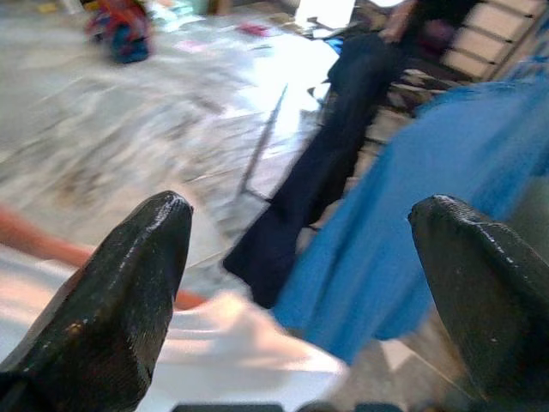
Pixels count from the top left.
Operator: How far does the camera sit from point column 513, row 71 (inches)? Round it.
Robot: about 17 in
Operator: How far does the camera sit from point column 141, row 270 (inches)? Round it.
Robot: about 3 in
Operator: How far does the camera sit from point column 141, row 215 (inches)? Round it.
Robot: about 3 in
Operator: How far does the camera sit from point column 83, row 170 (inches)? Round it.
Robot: about 45 in
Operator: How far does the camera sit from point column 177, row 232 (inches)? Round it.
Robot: about 3 in
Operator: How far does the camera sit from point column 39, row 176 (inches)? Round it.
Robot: about 42 in
